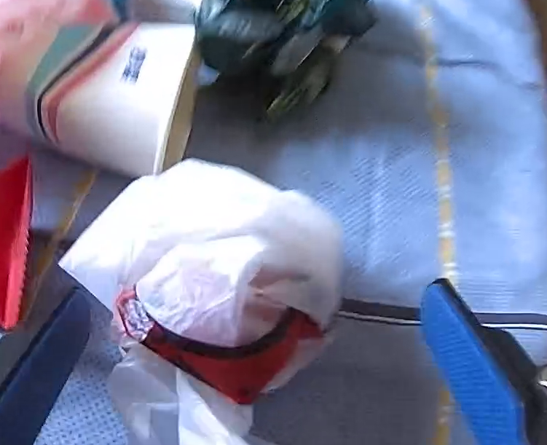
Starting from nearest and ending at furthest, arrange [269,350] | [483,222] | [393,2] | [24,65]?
[269,350]
[24,65]
[483,222]
[393,2]

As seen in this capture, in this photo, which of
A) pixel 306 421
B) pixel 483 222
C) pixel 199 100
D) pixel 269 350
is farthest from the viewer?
pixel 199 100

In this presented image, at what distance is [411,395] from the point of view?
14.4 centimetres

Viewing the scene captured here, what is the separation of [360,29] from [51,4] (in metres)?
0.14

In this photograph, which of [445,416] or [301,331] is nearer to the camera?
[301,331]

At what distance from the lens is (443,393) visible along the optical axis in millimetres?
144

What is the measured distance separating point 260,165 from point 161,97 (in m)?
0.06

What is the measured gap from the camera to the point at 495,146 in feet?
0.71

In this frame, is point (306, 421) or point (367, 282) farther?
point (367, 282)

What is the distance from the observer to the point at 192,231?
0.337 feet

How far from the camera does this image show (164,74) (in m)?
0.17

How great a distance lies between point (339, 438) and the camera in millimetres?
135

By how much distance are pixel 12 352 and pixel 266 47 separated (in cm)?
15.8

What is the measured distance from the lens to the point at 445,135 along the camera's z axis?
0.22 metres

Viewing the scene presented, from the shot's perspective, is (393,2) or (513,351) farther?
(393,2)

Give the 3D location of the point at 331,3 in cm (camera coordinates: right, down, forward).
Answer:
(2.5, -9.1, 17.0)

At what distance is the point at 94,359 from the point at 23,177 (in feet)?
0.23

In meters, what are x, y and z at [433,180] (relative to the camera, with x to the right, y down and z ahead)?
(0.075, -0.018, 0.200)

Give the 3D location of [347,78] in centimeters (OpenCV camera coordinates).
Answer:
(4.2, -7.9, 23.7)

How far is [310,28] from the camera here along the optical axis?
0.587 feet

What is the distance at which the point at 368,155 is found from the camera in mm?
206

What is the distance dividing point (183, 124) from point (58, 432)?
129 mm

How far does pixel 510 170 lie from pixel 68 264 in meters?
0.20
